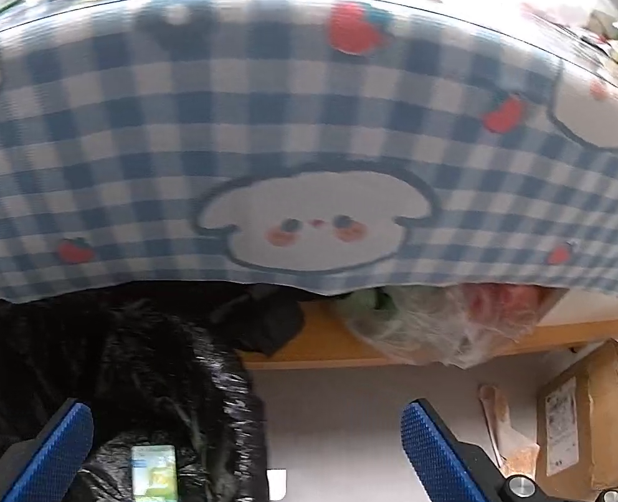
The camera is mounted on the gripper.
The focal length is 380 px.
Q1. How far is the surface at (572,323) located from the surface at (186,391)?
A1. Approximately 470 mm.

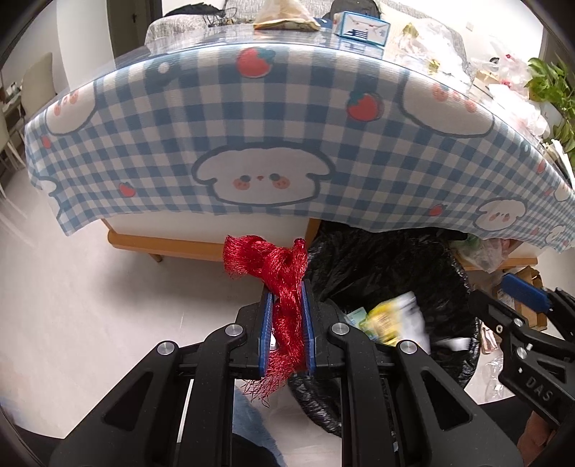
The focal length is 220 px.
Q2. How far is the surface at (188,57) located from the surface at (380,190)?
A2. Approximately 199 mm.

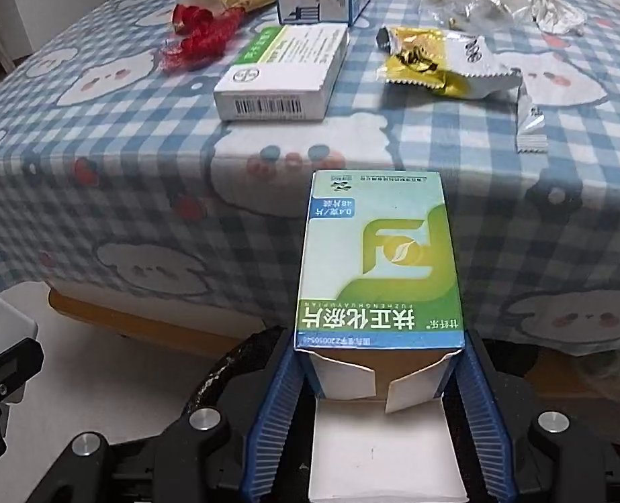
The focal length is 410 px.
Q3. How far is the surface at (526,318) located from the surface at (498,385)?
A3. Approximately 203 mm.

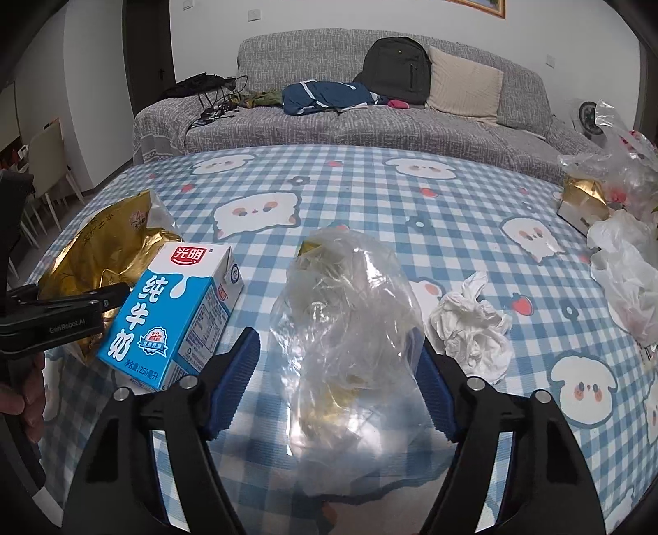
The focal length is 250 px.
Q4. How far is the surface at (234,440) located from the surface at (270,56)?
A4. Approximately 1613 mm.

